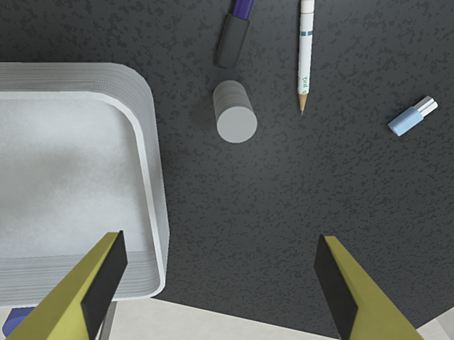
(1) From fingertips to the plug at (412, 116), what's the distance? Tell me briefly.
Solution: Around 0.246 m to the plug at (412, 116).
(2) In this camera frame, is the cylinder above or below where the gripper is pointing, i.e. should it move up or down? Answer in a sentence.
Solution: Shift up, then it points at the cylinder.
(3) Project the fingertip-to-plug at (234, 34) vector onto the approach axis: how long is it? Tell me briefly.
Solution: Approx. 0.144 m.
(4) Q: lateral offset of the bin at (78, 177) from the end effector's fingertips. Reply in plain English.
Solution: 0.143 m to the left to line up with the bin.
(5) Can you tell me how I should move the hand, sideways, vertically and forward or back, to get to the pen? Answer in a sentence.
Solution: I'd say 0.065 m to the right, 0.068 m up and 0.155 m forward.
